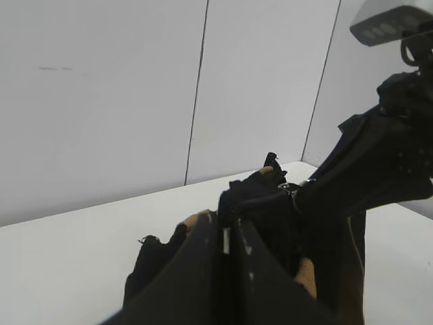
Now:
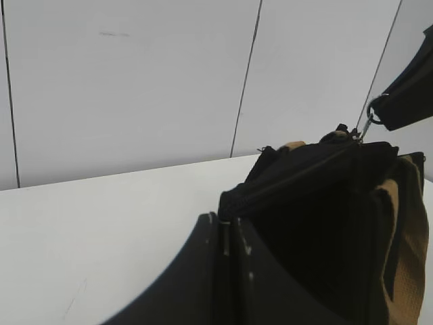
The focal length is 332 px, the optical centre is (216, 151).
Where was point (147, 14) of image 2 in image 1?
[90, 48]
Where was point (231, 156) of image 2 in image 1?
[185, 183]
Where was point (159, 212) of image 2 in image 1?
[108, 251]
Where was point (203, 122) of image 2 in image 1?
[154, 153]
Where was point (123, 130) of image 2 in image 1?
[68, 165]
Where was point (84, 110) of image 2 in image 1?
[23, 147]
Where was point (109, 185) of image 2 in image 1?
[52, 225]
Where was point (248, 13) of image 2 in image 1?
[194, 46]
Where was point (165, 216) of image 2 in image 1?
[115, 255]
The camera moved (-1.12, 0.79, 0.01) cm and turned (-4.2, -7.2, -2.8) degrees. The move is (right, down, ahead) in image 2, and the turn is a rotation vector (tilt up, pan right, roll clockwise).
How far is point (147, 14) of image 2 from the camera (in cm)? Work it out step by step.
In image 1: (90, 48)
Lens distortion: small
With the camera's turn undone = (90, 48) rotated by (4.2, 7.2, 2.8) degrees = (139, 20)
Disparity in x = 139 - 147 = -8 px, too small to triangulate
Depth ≈ 48.9 cm
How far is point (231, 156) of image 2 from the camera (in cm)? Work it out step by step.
In image 1: (185, 183)
Lens distortion: small
With the camera's turn undone = (185, 183) rotated by (4.2, 7.2, 2.8) degrees = (226, 158)
Disparity in x = 226 - 231 = -5 px, too small to triangulate
Depth ≈ 70.6 cm
